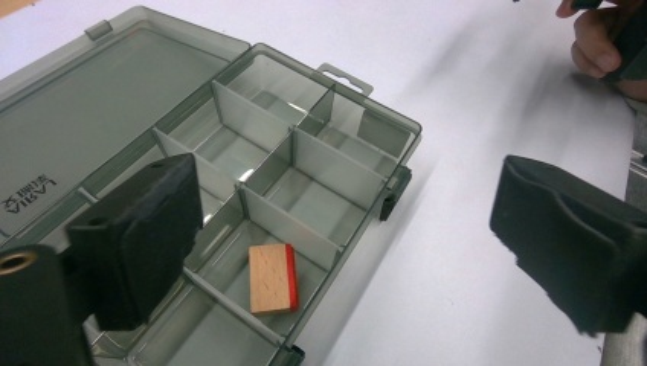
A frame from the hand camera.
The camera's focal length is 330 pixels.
Operator: Can you tell how far the small wooden block is from the camera (mm)? Roughly is fine.
Robot: 178 mm
Operator: Compared to 60 mm, is the small wooden block wider?
Robot: no
Operator: The length of the small wooden block is what (mm)? Roughly is fine.
Robot: 35 mm
